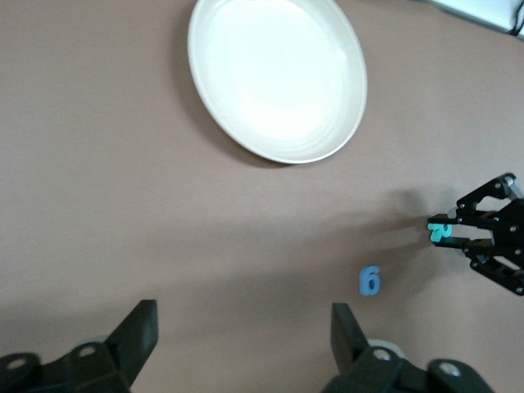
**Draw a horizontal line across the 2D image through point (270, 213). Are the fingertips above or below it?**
below

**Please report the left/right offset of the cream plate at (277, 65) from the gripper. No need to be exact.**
2 cm to the right

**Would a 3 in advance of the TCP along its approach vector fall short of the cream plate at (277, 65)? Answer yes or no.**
yes

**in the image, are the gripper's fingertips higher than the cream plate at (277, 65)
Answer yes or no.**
no

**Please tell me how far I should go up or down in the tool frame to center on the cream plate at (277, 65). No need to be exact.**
19 cm up

